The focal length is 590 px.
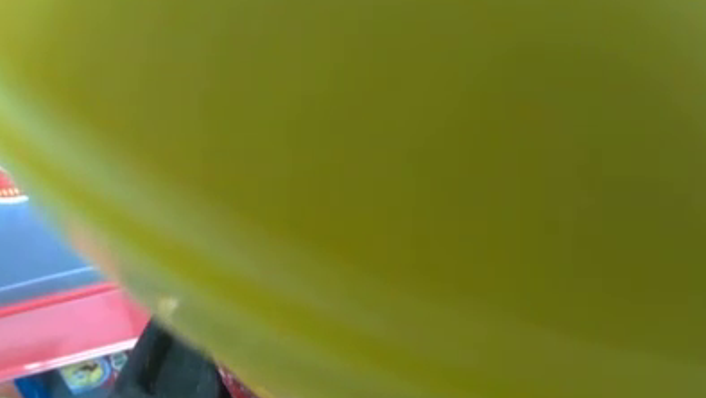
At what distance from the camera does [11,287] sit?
0.29m

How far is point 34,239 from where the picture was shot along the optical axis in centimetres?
31.2

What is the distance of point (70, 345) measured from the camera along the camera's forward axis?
299 mm

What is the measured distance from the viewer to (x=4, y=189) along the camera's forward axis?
0.32m

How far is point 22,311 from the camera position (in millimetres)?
289

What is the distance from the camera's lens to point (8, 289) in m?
0.29

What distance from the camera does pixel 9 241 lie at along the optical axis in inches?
12.16

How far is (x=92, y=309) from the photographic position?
0.983 ft
